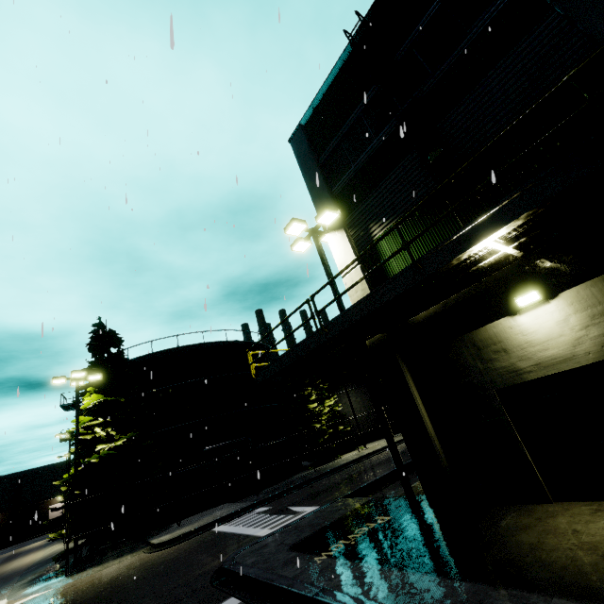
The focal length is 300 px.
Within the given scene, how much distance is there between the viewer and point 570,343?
6.23 meters

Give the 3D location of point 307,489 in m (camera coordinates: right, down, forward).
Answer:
(0.32, 11.40, 18.38)

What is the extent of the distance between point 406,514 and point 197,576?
684 centimetres

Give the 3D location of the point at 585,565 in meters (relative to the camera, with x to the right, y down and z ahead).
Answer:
(4.02, 3.74, 4.28)

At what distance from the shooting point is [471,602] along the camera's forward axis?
4.26 m

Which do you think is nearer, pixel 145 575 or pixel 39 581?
pixel 145 575

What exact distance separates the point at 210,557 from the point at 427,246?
13.1 m

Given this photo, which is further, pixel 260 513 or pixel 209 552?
pixel 260 513

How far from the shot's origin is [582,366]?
6.20 metres

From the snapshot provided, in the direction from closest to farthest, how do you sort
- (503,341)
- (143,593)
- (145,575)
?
(503,341) < (143,593) < (145,575)

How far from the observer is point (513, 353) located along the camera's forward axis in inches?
276

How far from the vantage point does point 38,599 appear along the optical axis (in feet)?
41.1

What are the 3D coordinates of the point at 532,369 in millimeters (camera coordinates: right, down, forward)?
(5134, 1501, 6719)

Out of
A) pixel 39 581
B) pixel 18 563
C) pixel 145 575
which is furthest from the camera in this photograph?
pixel 18 563

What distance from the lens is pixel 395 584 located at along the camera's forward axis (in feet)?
17.2

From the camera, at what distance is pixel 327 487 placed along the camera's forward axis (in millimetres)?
17062

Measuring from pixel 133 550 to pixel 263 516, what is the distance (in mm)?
7415

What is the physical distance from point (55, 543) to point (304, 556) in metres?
40.7

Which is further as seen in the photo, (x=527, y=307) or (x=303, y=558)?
(x=303, y=558)

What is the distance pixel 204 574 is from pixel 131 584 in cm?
352

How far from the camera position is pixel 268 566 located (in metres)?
7.75

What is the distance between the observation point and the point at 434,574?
205 inches

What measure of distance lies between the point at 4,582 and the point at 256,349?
2184cm
